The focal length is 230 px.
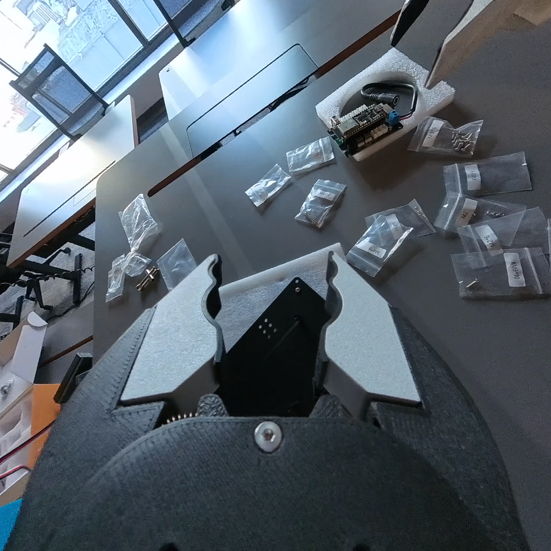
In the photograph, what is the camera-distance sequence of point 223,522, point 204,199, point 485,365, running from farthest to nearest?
point 204,199 → point 485,365 → point 223,522

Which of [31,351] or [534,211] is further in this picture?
[31,351]

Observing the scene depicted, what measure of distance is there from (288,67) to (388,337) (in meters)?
0.491

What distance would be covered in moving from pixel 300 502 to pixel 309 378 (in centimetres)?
19.8

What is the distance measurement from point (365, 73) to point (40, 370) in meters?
1.518

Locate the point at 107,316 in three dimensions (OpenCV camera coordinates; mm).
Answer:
(-287, 70, 396)

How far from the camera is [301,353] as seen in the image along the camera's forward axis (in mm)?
237

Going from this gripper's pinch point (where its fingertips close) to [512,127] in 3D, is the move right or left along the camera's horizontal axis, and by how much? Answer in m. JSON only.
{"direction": "right", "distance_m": 0.236}

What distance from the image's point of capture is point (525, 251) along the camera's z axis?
0.197 metres

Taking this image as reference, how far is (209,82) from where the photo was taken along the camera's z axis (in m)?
1.212

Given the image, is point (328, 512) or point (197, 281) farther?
point (197, 281)

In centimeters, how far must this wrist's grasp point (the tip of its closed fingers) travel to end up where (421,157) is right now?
22.7

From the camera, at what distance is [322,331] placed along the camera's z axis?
0.265ft

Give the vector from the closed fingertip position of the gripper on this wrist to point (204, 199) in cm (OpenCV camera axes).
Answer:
(-11.7, -11.2, 23.2)

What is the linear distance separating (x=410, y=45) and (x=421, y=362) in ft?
1.414

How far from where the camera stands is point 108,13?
7.271 ft

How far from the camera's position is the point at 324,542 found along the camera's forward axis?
3.8 centimetres

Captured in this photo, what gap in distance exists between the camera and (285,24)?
106.7 cm

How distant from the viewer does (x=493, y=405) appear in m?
0.179

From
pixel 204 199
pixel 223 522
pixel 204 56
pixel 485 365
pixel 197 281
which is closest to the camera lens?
pixel 223 522

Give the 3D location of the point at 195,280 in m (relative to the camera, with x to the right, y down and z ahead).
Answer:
(-0.037, 0.002, 0.107)

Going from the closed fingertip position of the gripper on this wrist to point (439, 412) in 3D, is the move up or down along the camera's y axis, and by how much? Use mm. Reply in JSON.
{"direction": "down", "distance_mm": 49}

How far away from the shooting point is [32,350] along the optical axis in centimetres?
92.9

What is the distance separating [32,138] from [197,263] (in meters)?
4.150

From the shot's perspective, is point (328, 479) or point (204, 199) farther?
point (204, 199)

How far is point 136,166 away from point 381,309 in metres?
0.594

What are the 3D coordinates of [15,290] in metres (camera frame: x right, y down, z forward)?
(-3.240, 0.184, 2.882)
